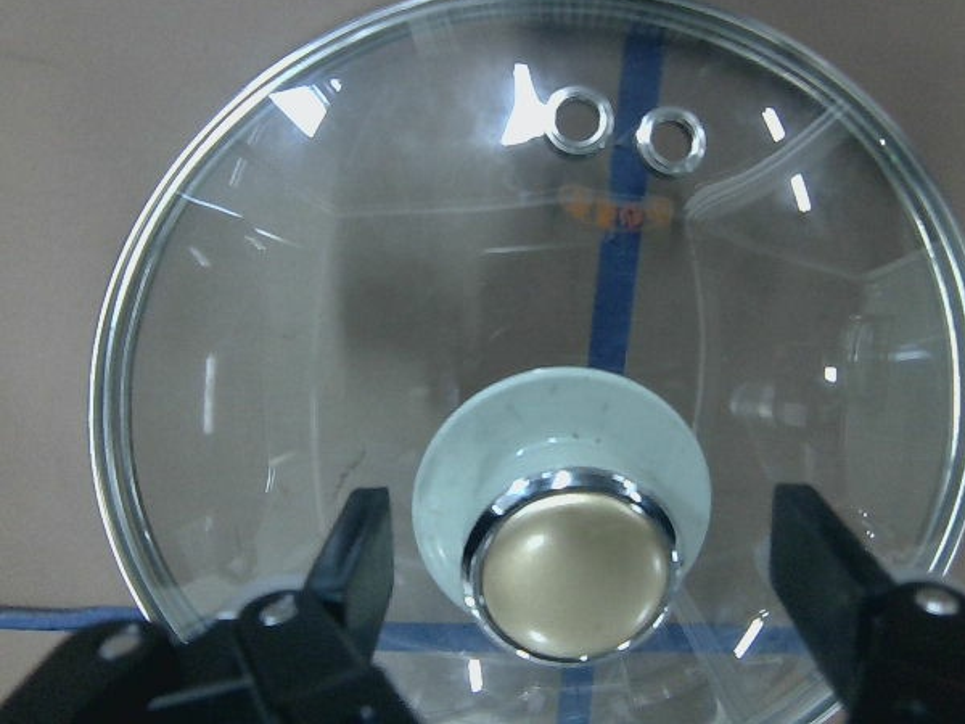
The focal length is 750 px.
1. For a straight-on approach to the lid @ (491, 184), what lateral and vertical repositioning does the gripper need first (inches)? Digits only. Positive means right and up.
[-0.9, 2.7]
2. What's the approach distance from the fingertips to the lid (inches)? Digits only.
1.8
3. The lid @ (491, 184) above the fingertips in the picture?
yes
